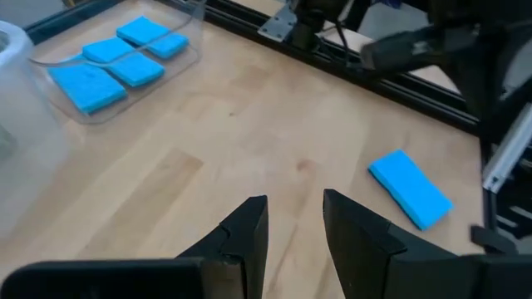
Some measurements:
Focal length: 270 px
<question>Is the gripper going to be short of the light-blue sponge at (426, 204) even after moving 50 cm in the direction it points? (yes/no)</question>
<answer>no</answer>
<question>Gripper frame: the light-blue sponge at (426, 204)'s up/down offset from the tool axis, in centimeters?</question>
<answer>12.8 down</answer>
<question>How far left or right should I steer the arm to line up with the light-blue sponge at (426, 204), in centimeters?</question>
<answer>19.5 right</answer>
